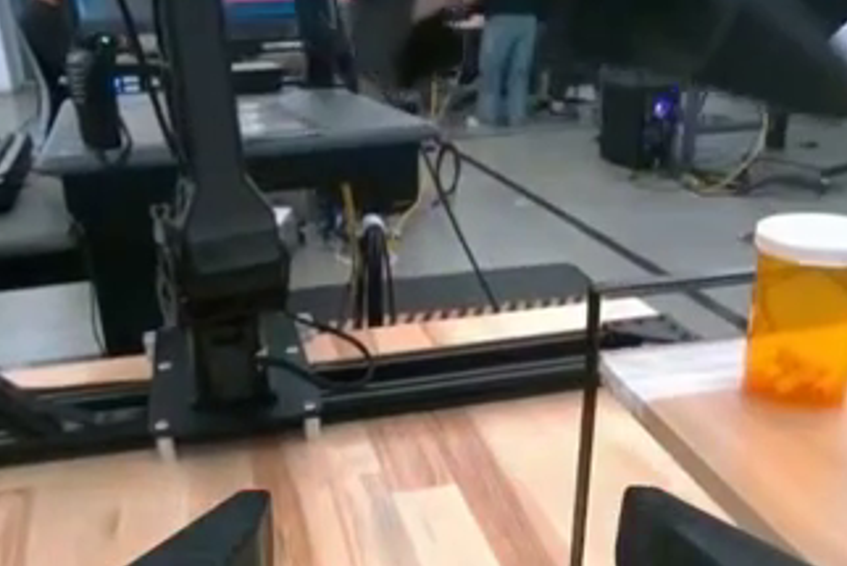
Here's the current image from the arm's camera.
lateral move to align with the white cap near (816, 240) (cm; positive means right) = 15.0
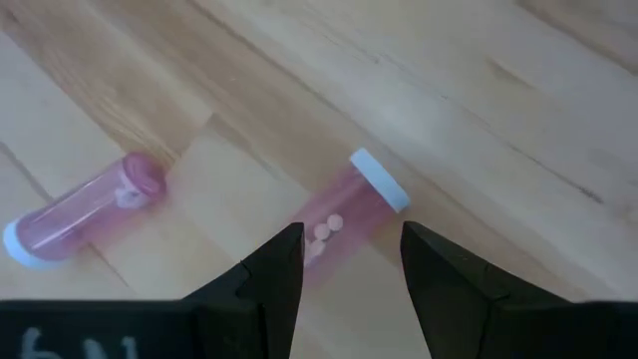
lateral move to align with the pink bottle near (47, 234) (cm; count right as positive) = -13.2
